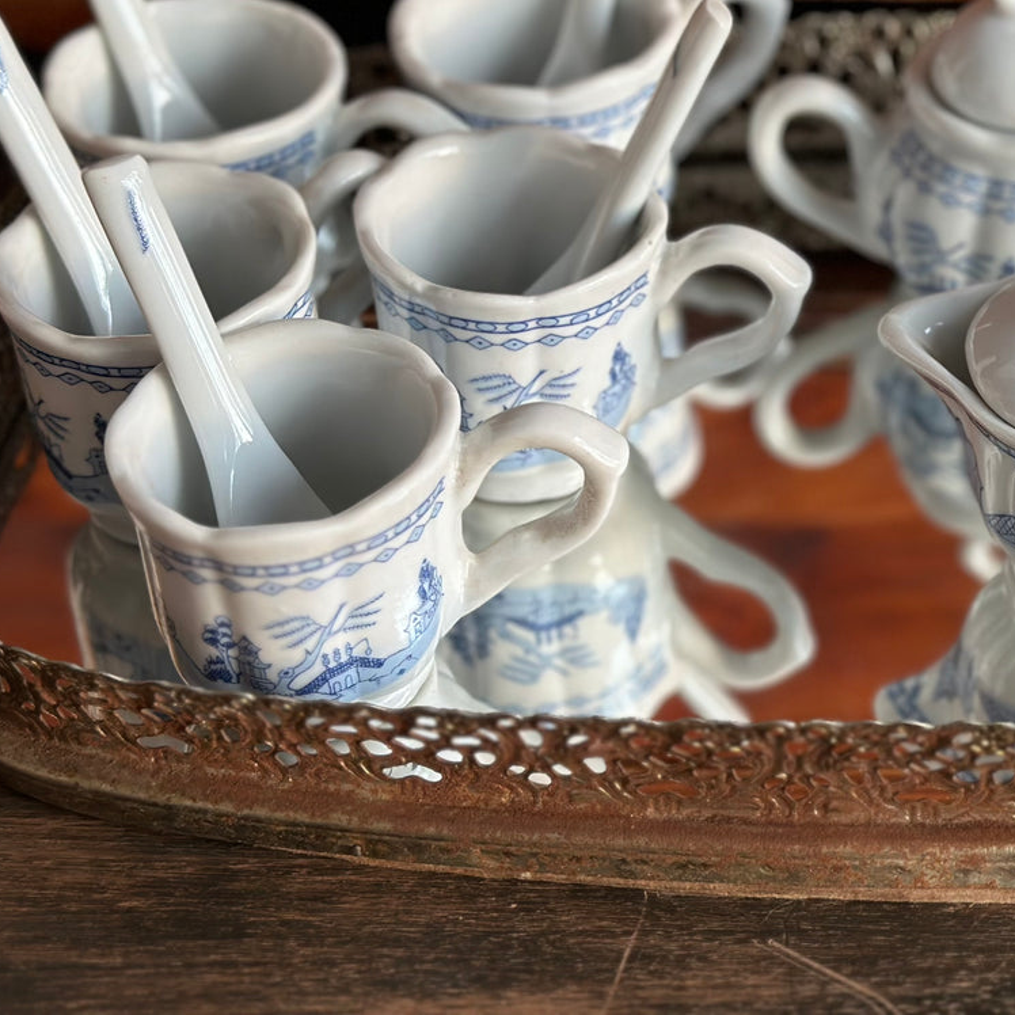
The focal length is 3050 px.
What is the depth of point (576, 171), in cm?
46.4
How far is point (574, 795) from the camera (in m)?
0.41
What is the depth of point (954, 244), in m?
0.49
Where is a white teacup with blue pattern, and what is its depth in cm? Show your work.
Position in the image: (379, 525)
Endpoints: (144, 557), (626, 455)
Size in the image = √((626 − 144)² + (557 − 455)²) = 493 px
Physical size ≈ 6.7 cm
Distance = focal length × physical size ÷ size in the image = 3050 × 6.7 ÷ 493 = 41.5 cm
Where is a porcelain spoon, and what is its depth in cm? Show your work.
Position in the image: (198, 357)
Endpoints: (109, 160), (277, 521)
Size in the image = √((277 − 109)² + (521 − 160)²) = 398 px
Physical size ≈ 5.4 cm
Distance = focal length × physical size ÷ size in the image = 3050 × 5.4 ÷ 398 = 41.4 cm
